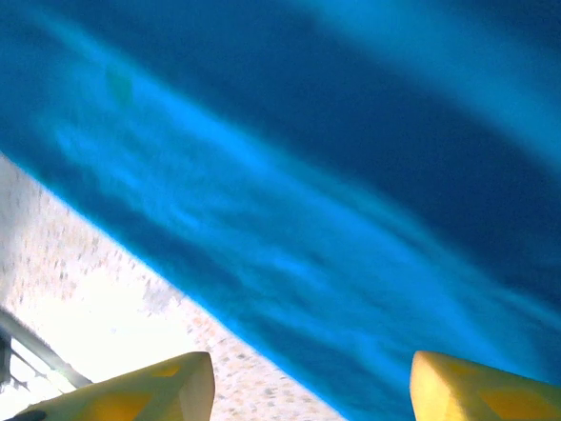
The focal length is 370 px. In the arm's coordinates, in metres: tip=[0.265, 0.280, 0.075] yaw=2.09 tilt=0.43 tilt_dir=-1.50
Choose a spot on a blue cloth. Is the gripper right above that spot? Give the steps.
Blue cloth: at (369, 180)
Going straight down, the gripper lands at: (370, 280)
Error right in the image ≈ -0.001 m
Error up in the image ≈ 0.039 m
Image right, in the arm's axes = (cos(yaw), sin(yaw)) = (cos(2.09), sin(2.09)) = (-0.496, 0.868)
Image up, in the arm's axes = (-sin(yaw), cos(yaw)) = (-0.868, -0.496)
Move = error right * image right + error up * image up = -0.001 * (-0.496, 0.868) + 0.039 * (-0.868, -0.496) = (-0.033, -0.020) m
Goal = tip + move = (0.265, 0.280) + (-0.033, -0.020) = (0.232, 0.260) m
Length of the move = sqrt((-0.033)^2 + (-0.020)^2) = 0.039 m
Lined up (within 0.02 m)? 0.039 >= 0.02, so no
